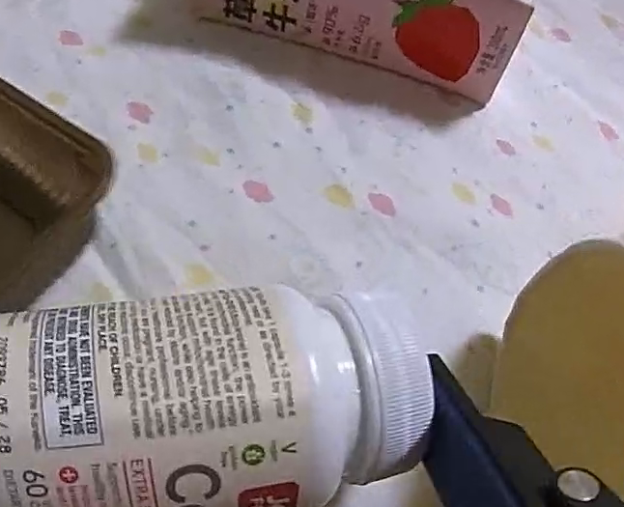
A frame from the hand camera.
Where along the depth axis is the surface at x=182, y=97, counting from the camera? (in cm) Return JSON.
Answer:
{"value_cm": 19.0}
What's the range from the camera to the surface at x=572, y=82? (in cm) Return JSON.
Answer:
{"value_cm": 23.1}
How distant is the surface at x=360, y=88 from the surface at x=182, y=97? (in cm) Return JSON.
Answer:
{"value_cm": 6.4}
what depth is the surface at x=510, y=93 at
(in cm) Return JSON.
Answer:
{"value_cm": 21.9}
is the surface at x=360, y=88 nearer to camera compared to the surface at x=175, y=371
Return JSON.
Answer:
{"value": false}
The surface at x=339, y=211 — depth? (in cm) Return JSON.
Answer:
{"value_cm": 17.6}
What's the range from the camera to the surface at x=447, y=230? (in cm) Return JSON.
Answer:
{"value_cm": 18.0}
